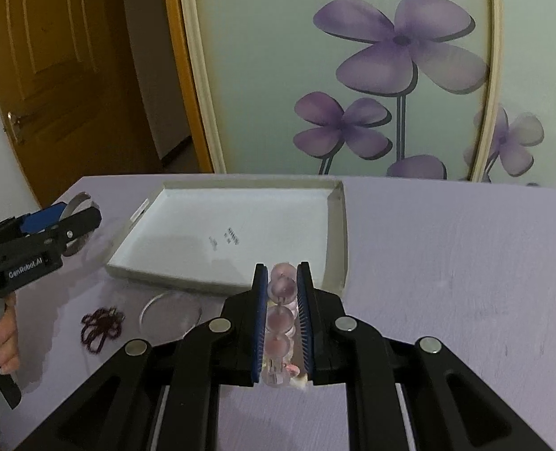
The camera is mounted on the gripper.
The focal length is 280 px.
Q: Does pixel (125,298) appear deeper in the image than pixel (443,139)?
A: Nope.
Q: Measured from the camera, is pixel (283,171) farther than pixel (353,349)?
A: Yep.
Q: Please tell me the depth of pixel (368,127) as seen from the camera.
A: 69 cm.
